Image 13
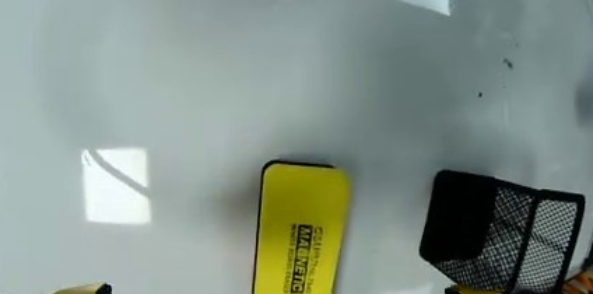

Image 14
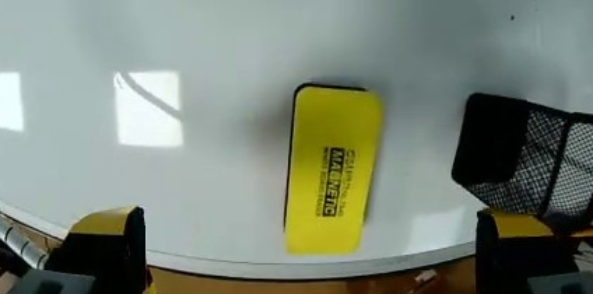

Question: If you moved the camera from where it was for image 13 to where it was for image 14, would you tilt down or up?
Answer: down

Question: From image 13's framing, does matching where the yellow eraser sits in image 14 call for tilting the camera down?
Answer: yes

